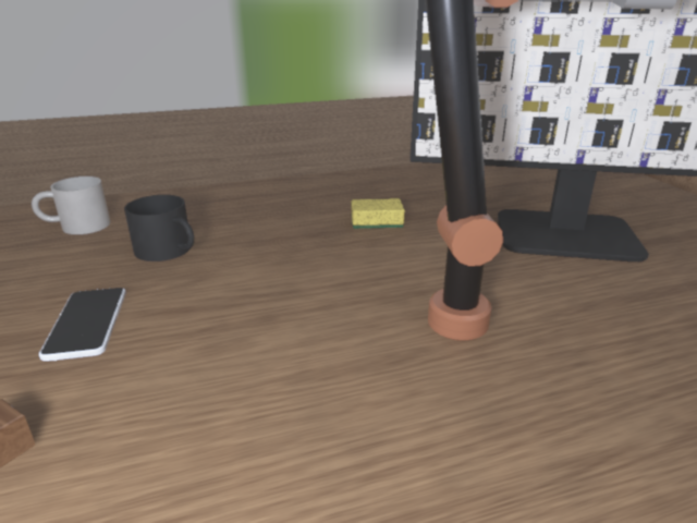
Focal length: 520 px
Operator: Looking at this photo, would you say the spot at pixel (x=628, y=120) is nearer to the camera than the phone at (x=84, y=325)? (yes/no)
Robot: No.
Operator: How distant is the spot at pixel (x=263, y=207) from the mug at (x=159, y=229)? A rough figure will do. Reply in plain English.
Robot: About 10 inches.
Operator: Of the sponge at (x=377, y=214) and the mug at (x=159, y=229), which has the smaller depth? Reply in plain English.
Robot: That would be the mug.
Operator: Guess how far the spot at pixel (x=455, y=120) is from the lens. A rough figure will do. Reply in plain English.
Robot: 20 inches from the camera.
